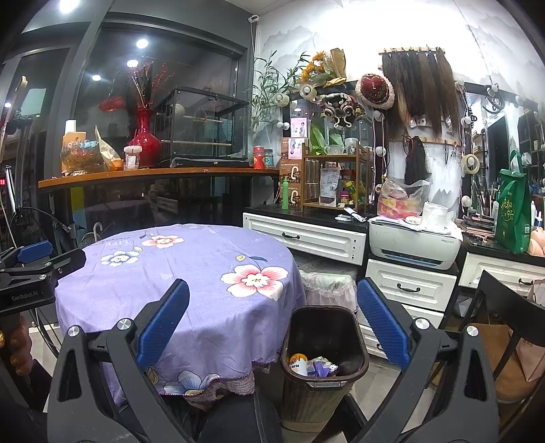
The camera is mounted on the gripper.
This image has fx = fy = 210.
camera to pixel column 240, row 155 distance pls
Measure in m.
1.490 m or so.
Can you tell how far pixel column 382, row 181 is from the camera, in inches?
That's 41.4 in.
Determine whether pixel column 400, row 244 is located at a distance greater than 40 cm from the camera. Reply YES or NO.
YES
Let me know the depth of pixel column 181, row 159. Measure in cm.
About 105.9 cm from the camera.
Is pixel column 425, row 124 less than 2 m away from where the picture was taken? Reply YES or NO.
YES
